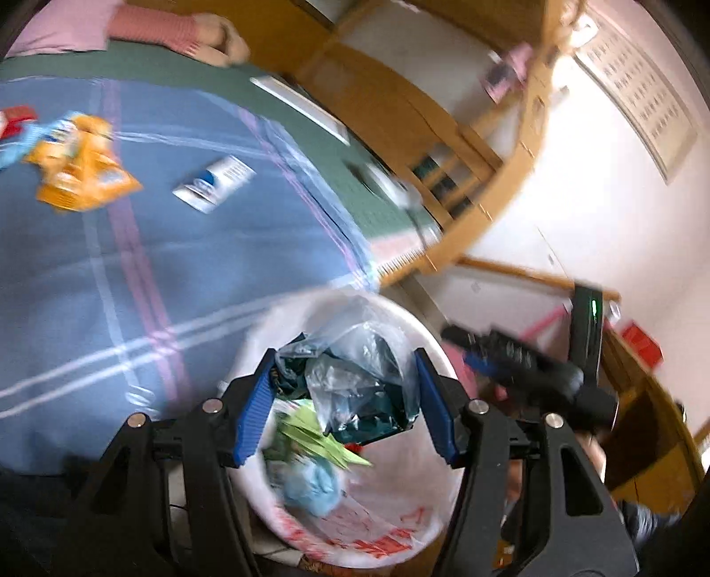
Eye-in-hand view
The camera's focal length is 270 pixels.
(1) Straight-line distance, pixel (261,288) to pixel (271,119)?
A) 379 millimetres B) 621 millimetres
Solution: B)
(2) Please give distance of pixel (178,144) from pixel (283,138).
A) 678 millimetres B) 172 millimetres C) 341 millimetres D) 1346 millimetres
Solution: C)
(3) What's the as-the-crow-flies distance from pixel (134,264) to pixel (348,88)?
A) 1604 millimetres B) 2605 millimetres
Solution: A)
(4) Is pixel (348,88) farther from the camera than pixel (261,288), or is it the other way around?
A) pixel (348,88) B) pixel (261,288)
Solution: A)
(5) If I'm looking through this camera, how far away is pixel (283,138)?
A) 377 millimetres B) 960 millimetres C) 1531 millimetres D) 602 millimetres
Solution: D)
(6) Estimate the distance between the camera and pixel (134,264).
A) 89 millimetres B) 43 millimetres C) 372 millimetres D) 182 millimetres
Solution: D)
(7) Can you tell how far pixel (271,119) is from the camera?
A) 3076 millimetres B) 656 millimetres C) 1420 millimetres
Solution: B)
(8) How far into the scene is pixel (474,175), counting from the camera?
A) 526 millimetres B) 1115 millimetres C) 5015 millimetres D) 2365 millimetres
Solution: B)
